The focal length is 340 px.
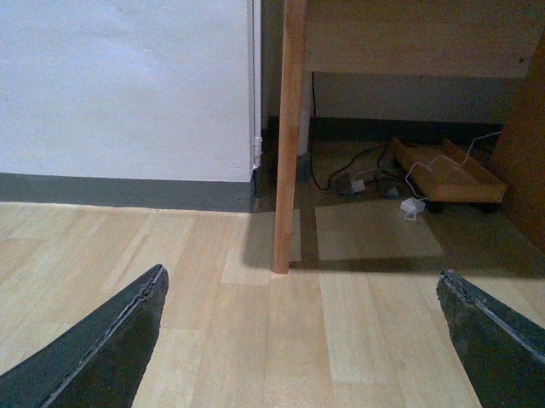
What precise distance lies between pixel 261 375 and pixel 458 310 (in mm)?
611

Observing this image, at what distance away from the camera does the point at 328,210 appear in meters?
1.12

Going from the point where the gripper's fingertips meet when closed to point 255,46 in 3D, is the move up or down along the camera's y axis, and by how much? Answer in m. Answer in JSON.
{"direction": "up", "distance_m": 0.425}

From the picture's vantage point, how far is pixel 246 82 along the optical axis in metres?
0.87

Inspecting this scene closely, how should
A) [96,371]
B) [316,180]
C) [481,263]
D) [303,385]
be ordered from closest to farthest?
[96,371] → [303,385] → [481,263] → [316,180]

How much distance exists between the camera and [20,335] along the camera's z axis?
0.69 meters

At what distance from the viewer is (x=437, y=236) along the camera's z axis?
100.9 cm

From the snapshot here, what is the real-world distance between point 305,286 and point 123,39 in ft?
2.46

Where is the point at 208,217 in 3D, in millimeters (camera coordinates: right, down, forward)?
(-201, 26, 1069)

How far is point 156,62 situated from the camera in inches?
33.38

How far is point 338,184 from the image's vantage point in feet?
4.11

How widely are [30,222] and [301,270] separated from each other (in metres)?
0.84

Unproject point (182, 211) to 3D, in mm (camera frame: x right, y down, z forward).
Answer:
(-287, 8, 1091)

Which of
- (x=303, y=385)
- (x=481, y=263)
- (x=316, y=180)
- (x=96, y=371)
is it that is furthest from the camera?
(x=316, y=180)

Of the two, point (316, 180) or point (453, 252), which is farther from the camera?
point (316, 180)

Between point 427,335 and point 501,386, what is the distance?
72.0 centimetres

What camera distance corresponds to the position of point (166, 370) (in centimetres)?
63.1

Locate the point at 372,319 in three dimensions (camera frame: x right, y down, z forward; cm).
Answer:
(22.0, 24.2, 74.2)

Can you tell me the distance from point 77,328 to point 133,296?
0.044 ft

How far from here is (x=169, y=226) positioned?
1022mm

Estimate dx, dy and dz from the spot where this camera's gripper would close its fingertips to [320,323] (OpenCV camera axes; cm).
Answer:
(9.5, 22.5, 62.8)

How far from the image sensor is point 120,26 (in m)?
0.81

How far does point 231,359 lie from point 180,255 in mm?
353

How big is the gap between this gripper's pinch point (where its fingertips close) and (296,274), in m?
0.78

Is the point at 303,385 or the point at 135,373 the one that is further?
the point at 303,385

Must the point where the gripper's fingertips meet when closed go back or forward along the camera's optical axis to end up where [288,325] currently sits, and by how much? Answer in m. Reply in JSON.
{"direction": "forward", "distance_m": 0.624}

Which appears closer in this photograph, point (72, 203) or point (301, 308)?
point (301, 308)
